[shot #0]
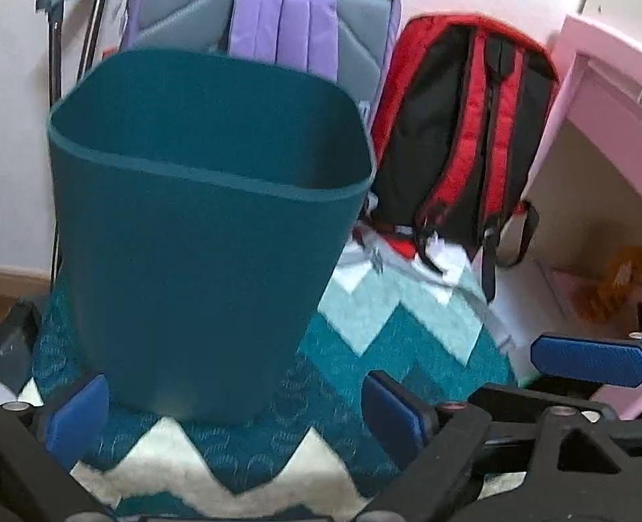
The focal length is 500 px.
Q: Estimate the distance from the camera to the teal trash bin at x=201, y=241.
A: 30 centimetres
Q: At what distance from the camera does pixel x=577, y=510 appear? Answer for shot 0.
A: 6 centimetres
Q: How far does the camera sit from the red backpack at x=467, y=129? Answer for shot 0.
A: 69 centimetres
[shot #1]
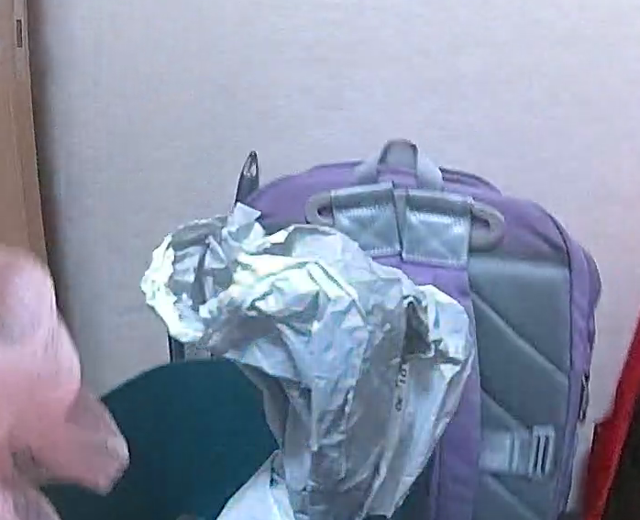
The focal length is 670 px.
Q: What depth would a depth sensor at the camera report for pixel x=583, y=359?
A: 51 centimetres
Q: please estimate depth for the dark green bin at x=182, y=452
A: 51 centimetres
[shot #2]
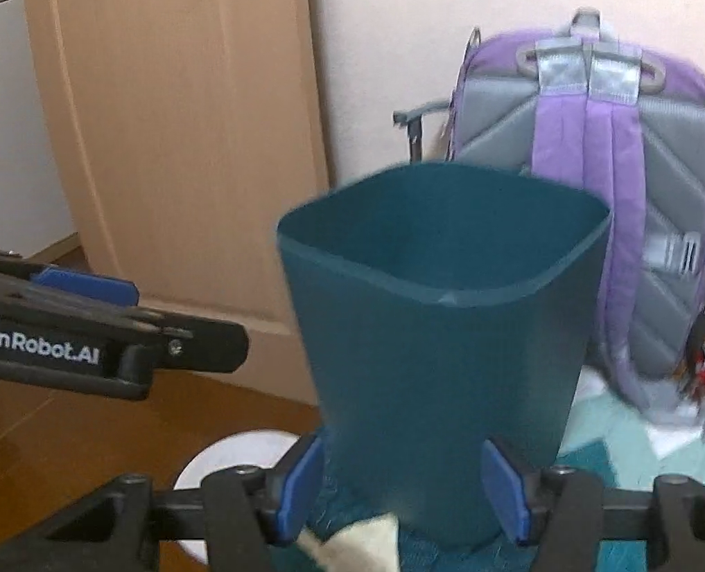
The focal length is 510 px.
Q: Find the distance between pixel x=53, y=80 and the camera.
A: 101 centimetres
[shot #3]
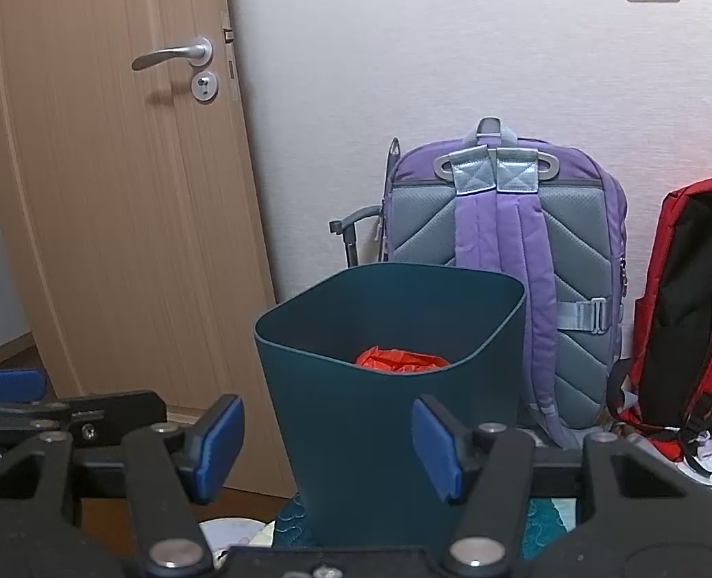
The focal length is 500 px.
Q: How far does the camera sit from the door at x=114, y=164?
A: 94 centimetres
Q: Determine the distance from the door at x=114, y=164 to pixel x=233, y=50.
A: 35 centimetres
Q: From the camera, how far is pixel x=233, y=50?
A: 81 centimetres
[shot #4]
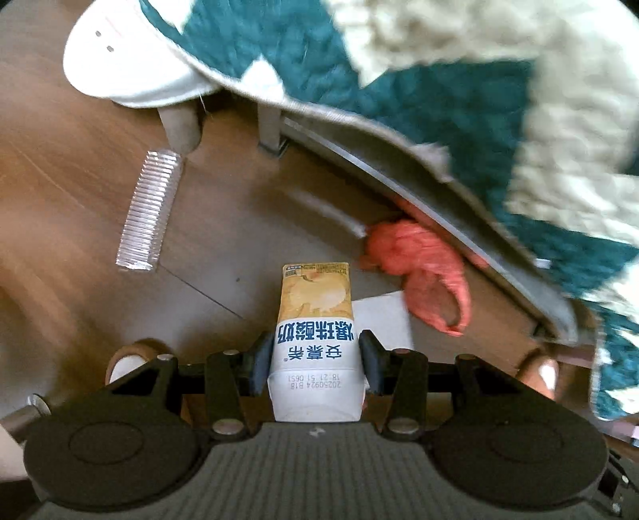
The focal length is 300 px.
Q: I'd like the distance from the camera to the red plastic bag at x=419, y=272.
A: 42 centimetres
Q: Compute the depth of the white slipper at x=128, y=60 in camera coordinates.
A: 21 centimetres
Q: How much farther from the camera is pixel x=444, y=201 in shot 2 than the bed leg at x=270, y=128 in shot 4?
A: 15 centimetres
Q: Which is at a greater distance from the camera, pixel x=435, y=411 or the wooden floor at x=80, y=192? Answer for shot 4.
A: pixel x=435, y=411
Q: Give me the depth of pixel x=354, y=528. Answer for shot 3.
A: 47 centimetres
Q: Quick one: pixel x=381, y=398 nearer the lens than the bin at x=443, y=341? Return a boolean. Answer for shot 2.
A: false
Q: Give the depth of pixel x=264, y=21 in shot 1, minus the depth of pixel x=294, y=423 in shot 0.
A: 20 centimetres
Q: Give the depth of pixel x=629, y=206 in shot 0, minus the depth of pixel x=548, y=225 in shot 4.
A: 79 centimetres
